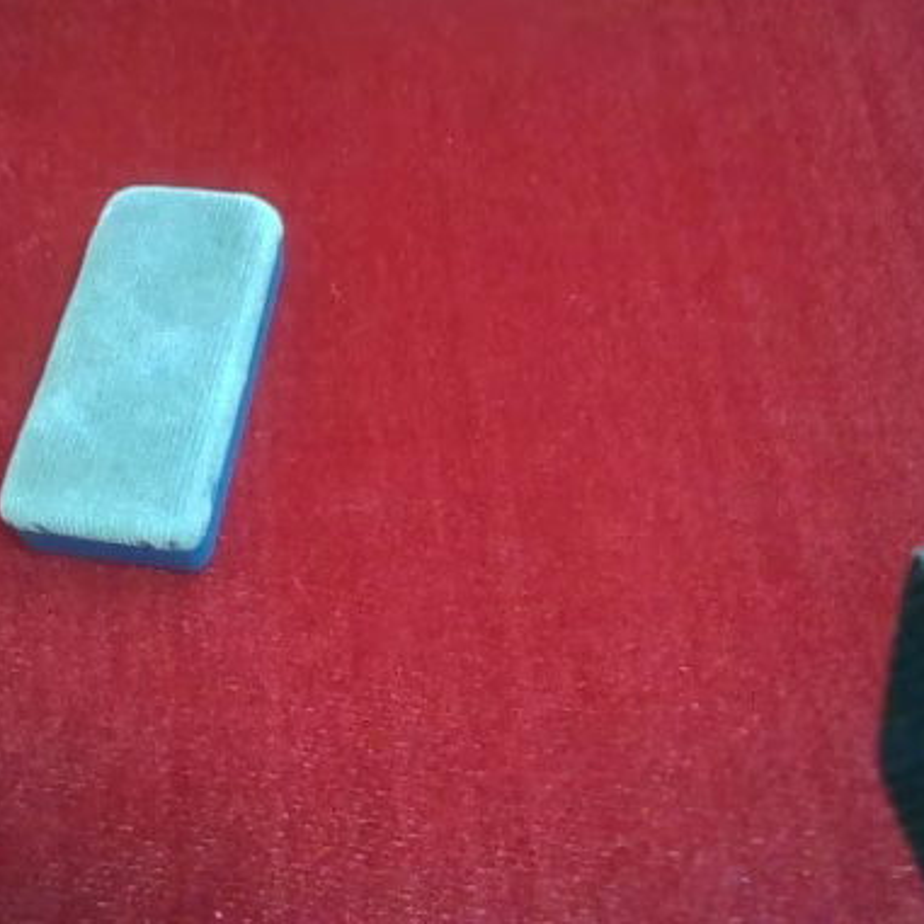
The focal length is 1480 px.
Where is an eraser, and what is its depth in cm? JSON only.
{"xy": [141, 374], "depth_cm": 40.0}
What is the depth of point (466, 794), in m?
0.357
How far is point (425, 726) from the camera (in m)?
0.367
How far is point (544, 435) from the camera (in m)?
0.410
